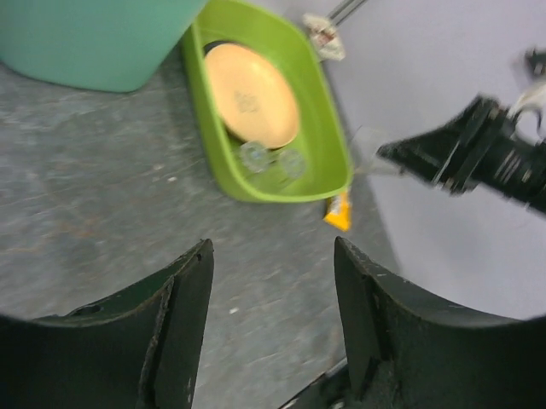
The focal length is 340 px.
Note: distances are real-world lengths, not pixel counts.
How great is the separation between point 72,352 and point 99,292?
0.370 meters

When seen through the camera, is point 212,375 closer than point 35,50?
No

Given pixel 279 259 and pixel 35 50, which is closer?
pixel 35 50

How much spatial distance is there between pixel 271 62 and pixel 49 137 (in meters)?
0.447

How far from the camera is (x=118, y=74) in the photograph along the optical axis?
40.9 centimetres

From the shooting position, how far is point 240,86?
58.6 cm

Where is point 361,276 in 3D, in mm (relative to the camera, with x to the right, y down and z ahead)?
(25, 21, 101)

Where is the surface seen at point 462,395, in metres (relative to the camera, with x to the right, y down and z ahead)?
(0.029, 0.030, 0.053)

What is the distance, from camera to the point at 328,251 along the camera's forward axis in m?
0.634

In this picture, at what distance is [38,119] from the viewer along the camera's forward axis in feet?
1.253

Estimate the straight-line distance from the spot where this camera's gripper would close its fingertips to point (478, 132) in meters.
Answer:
0.277

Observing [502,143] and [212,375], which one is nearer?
[502,143]

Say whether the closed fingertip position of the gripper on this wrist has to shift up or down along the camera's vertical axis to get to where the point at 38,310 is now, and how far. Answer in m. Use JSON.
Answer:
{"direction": "down", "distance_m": 0.086}

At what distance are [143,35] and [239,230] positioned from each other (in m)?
0.287

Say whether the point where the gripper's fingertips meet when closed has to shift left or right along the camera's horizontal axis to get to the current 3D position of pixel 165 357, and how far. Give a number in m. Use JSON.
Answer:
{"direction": "left", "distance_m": 0.027}

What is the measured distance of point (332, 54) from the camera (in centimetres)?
79.6

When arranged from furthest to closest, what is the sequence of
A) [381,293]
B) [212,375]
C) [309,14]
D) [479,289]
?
[309,14]
[479,289]
[212,375]
[381,293]

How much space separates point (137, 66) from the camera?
0.404 metres

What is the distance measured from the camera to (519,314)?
2.186 ft

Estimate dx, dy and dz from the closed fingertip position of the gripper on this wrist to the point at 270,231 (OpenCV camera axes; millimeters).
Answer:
(-10, 24, 409)

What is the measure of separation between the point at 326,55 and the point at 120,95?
0.504m

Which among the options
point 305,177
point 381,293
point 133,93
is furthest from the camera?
point 305,177

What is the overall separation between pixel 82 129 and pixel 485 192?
720mm

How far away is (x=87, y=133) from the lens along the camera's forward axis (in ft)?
1.356

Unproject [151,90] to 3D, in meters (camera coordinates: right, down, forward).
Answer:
(-0.187, -0.169, 0.491)

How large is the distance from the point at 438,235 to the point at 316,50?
0.505 meters

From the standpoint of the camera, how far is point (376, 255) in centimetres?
73.6
